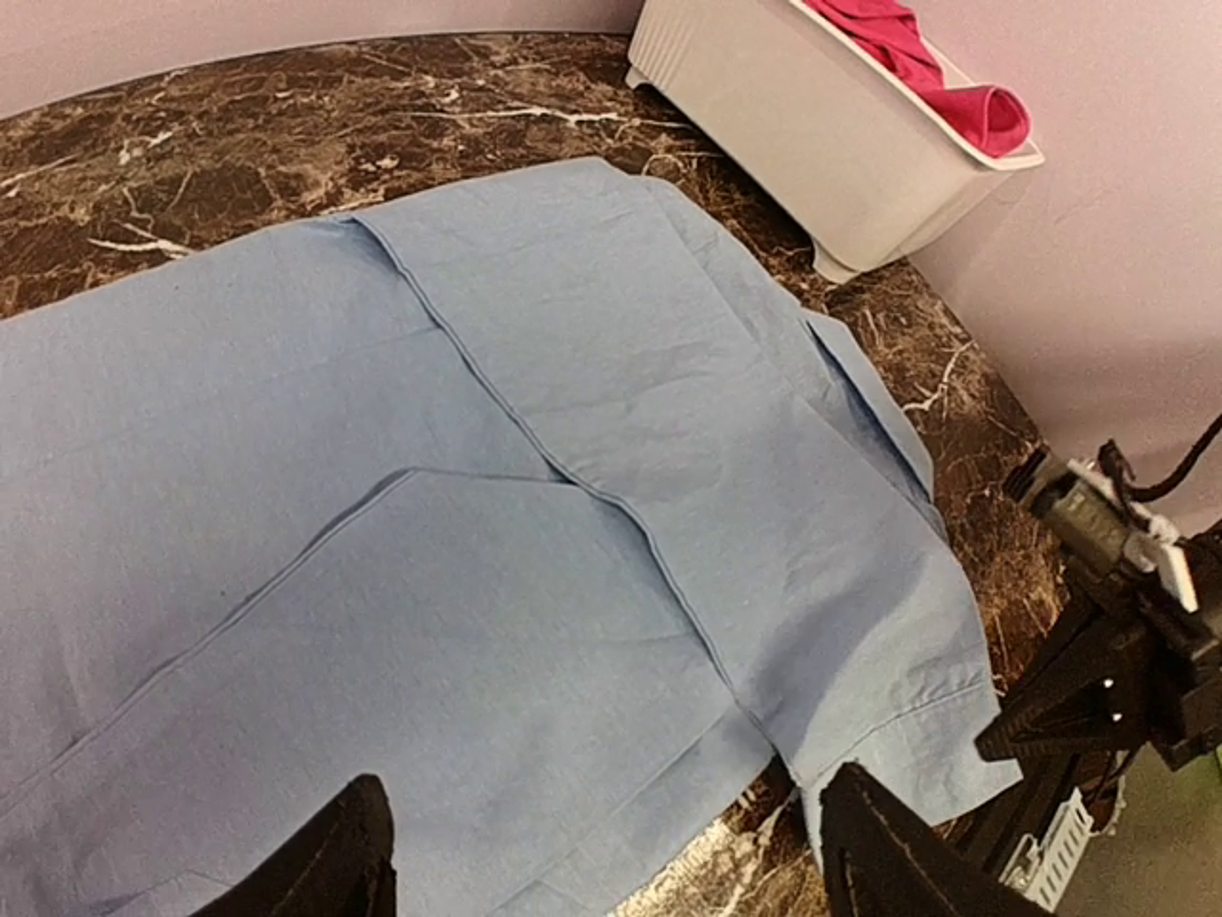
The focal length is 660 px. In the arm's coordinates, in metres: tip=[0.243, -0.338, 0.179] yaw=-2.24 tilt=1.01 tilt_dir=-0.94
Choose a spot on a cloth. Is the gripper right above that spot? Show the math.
Cloth: pixel (478, 495)
Spot straight below the gripper: (443, 808)
Error right in the image ≈ 0.005 m
Error up in the image ≈ 0.131 m
Image right, in the arm's axes = (cos(yaw), sin(yaw)) = (cos(-2.24), sin(-2.24)) = (-0.620, -0.784)
Image up, in the arm's axes = (-sin(yaw), cos(yaw)) = (0.784, -0.620)
Move = error right * image right + error up * image up = 0.005 * (-0.620, -0.784) + 0.131 * (0.784, -0.620) = (0.100, -0.085) m
Target = tip + move = (0.243, -0.338) + (0.100, -0.085) = (0.343, -0.423) m
Distance to move = sqrt(0.100^2 + (-0.085)^2) = 0.131 m
Lined up (within 0.02 m)? 0.131 >= 0.02, so no
